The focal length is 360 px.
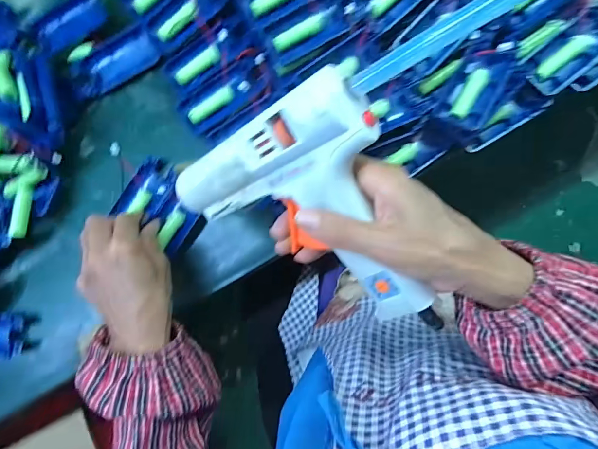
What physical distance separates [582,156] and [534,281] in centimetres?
105.2

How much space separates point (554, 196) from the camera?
1.024 meters

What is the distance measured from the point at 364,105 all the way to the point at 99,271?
0.822 ft

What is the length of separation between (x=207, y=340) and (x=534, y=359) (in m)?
0.963

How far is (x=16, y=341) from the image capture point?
395 millimetres

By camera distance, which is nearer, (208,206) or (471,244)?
(471,244)

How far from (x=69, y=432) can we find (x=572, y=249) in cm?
121.5

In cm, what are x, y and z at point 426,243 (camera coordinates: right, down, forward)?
(7.3, 1.1, 20.6)

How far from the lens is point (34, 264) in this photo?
0.409m

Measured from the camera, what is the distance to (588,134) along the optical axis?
99.8 cm

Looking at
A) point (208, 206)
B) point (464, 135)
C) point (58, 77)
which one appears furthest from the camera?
point (58, 77)

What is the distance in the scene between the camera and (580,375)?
23.3 cm

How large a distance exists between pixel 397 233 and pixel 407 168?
174 mm

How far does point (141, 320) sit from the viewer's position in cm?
30.7

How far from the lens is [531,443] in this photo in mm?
171

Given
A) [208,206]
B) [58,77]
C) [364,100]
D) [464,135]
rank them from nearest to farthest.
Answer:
[364,100] → [208,206] → [464,135] → [58,77]

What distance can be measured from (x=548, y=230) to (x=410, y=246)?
1.062 meters

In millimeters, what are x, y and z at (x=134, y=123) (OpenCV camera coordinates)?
(-182, -112, 400)

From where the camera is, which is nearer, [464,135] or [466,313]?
[466,313]

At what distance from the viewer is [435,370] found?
267 millimetres

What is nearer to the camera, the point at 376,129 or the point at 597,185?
the point at 376,129

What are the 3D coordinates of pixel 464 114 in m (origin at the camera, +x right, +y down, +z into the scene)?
(0.153, -0.101, 0.329)

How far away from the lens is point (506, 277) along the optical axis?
21.3 centimetres
